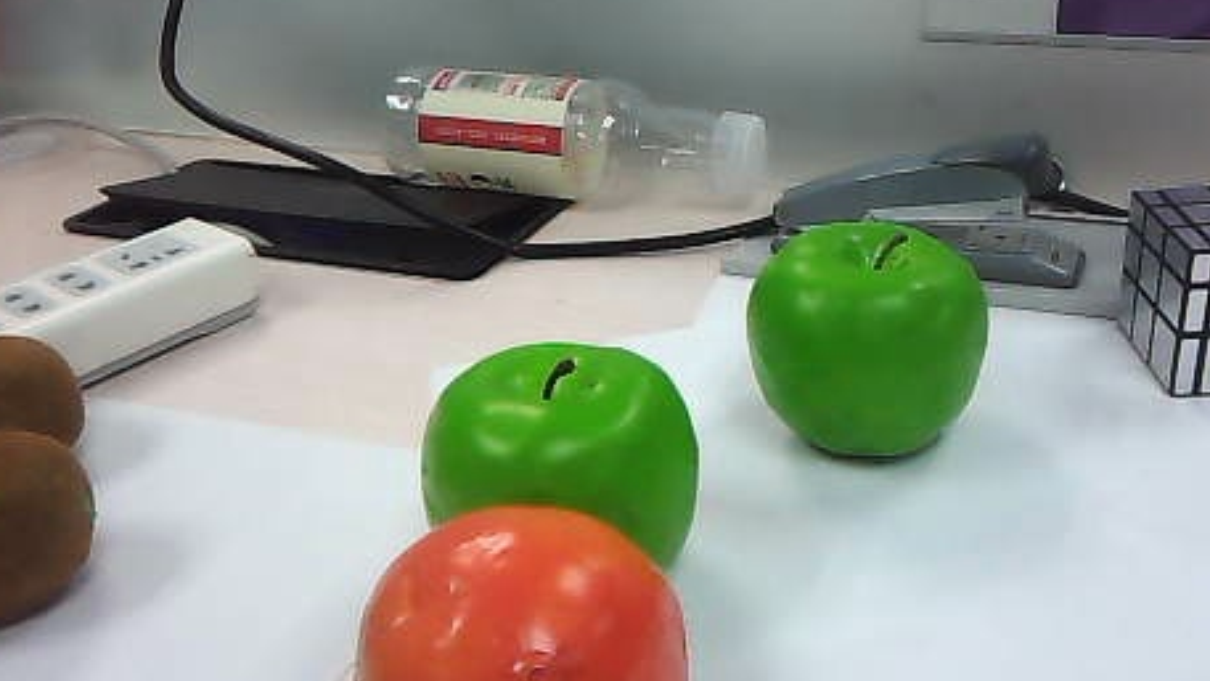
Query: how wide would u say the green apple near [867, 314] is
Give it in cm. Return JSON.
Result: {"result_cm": 7.6}
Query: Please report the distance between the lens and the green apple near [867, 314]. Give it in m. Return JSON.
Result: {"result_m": 0.377}
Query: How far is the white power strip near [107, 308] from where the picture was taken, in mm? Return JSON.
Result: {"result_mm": 498}
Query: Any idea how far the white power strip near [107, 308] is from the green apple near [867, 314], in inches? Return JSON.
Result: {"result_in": 12.5}
